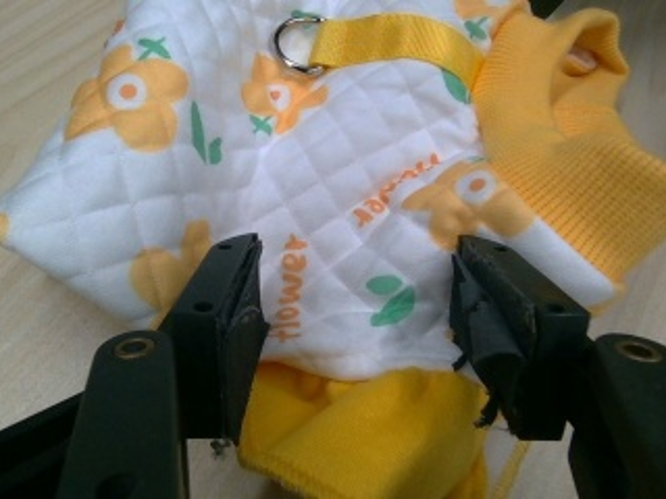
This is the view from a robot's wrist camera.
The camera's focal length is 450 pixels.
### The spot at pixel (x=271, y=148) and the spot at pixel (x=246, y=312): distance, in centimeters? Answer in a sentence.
Measured point to point, the spot at pixel (x=271, y=148) and the spot at pixel (x=246, y=312) are 6.1 centimeters apart.

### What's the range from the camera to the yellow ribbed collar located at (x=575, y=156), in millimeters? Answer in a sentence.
The yellow ribbed collar located at (x=575, y=156) is at a depth of 92 millimeters.

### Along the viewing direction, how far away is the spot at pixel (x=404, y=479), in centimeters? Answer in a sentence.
In this image, the depth of the spot at pixel (x=404, y=479) is roughly 8.0 centimeters.

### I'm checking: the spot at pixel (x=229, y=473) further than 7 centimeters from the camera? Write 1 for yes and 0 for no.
1

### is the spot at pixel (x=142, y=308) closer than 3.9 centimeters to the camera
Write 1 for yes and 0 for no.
0

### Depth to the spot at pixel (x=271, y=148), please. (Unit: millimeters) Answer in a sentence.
The spot at pixel (x=271, y=148) appears at a camera distance of 129 millimeters.

